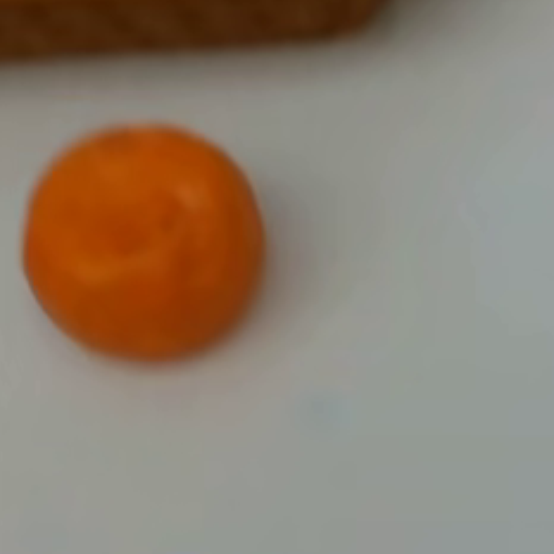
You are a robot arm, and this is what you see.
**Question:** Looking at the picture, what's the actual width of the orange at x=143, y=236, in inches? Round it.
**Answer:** 3 inches.

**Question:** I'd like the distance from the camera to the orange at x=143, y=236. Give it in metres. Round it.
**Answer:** 0.41 metres.

